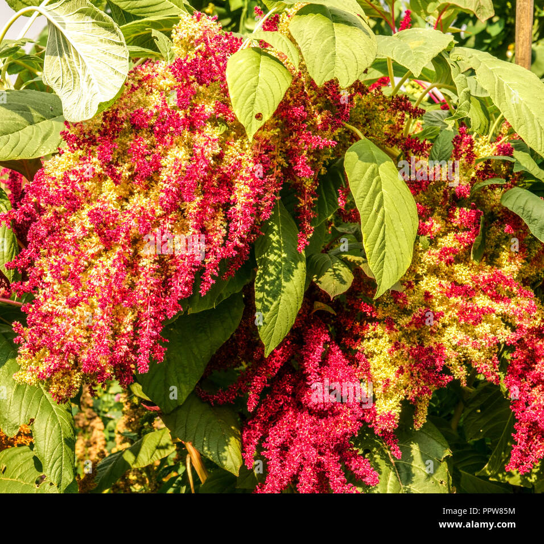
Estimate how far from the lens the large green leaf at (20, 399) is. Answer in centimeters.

Somewhere near 95.1 centimeters.

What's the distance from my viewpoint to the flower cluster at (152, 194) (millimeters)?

The flower cluster at (152, 194) sits about 860 millimeters away.

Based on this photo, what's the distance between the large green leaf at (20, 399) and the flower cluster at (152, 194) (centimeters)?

That's roughly 25.9 centimeters.

